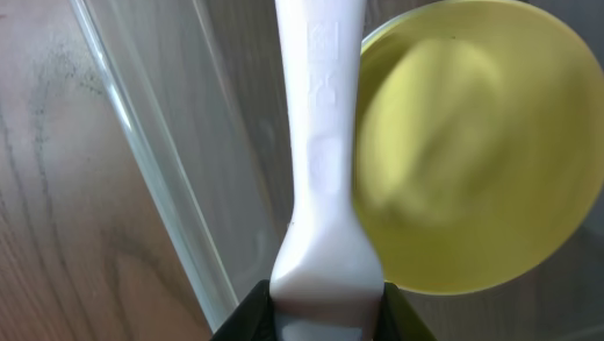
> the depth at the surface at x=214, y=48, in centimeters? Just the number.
19.1
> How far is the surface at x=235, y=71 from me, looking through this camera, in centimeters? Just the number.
19.4
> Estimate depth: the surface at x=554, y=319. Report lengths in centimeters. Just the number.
24.6
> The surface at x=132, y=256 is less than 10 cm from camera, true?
Nope.
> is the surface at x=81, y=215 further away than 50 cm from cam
Nope.
